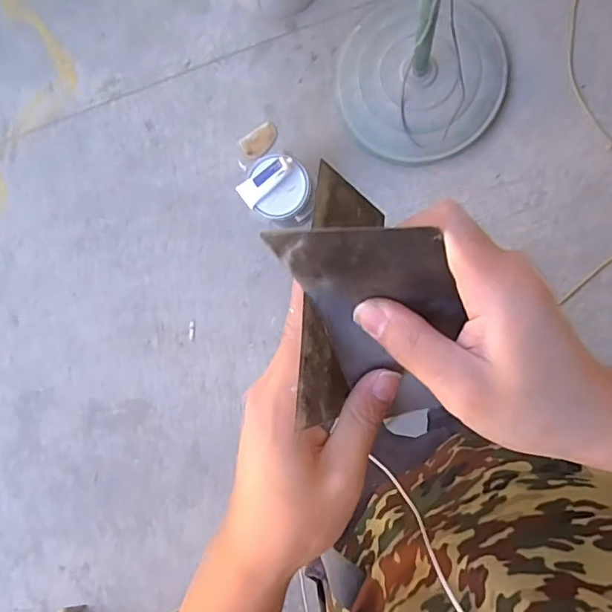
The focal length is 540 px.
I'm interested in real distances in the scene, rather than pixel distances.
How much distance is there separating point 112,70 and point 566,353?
1.498 metres

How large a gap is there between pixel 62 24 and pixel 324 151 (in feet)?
2.658

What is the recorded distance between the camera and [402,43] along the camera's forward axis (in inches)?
49.49

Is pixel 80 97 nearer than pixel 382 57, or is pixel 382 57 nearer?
pixel 382 57

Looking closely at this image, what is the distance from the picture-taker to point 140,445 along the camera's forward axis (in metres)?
1.404

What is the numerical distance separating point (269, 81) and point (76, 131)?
1.771 feet

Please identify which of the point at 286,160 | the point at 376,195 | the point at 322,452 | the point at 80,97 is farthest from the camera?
the point at 80,97

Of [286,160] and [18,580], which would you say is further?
[18,580]

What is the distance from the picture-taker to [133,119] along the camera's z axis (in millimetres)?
1416

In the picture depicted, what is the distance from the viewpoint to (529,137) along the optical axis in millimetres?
1279

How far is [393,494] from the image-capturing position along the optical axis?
0.511 m

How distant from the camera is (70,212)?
141.2cm

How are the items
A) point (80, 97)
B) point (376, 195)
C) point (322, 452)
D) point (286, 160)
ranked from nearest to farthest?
point (322, 452) < point (286, 160) < point (376, 195) < point (80, 97)

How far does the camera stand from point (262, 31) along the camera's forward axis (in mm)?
1359

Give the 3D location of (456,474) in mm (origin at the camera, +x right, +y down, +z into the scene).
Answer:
(129, 144, 461)

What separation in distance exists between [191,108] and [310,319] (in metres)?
1.275

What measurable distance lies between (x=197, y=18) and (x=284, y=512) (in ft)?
4.760

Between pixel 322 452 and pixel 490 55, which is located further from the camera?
pixel 490 55

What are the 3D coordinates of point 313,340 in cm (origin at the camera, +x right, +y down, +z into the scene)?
(0.3, 1.7, 26.3)

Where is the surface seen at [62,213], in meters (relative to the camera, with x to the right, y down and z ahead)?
(-0.640, -0.243, 1.412)

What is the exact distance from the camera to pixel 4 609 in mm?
1456

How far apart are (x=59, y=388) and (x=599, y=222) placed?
1.411m

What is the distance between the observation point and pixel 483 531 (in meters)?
0.337
